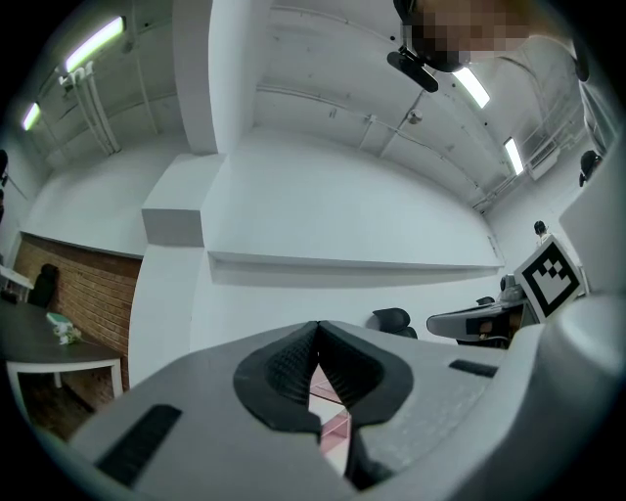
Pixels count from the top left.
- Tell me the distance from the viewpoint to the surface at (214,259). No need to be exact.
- It's roughly 33 in from the lens.
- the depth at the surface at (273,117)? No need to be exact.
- Maybe 55 in.
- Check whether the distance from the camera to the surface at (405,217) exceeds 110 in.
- no
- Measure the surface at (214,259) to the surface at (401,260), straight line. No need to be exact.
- It's about 52 in.
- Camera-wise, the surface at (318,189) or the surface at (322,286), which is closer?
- The surface at (322,286) is nearer.
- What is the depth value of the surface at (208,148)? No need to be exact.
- 31 in or so.
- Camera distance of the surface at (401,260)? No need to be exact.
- I'd estimate 41 in.
